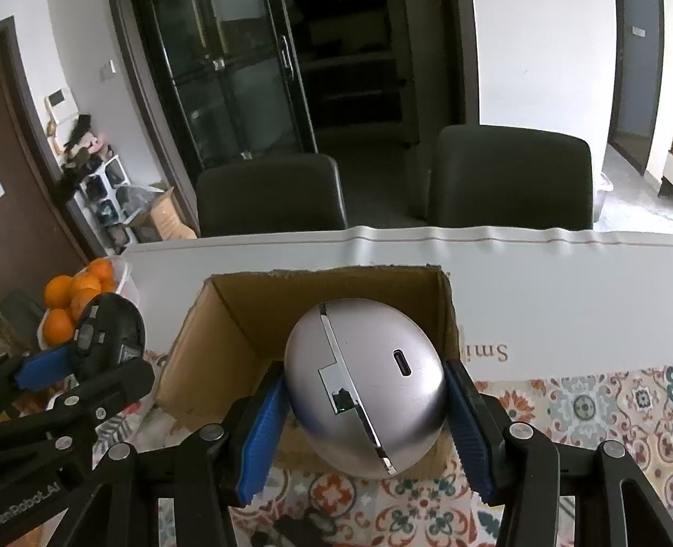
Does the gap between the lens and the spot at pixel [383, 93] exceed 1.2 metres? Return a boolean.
true
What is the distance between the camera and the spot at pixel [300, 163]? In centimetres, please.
about 62.6 centimetres
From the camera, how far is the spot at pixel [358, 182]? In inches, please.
about 87.5 inches
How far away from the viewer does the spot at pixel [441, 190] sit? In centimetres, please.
about 69.1 centimetres
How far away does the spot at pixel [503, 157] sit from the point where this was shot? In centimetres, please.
about 61.5 centimetres
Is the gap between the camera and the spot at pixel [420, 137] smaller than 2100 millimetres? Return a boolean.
true
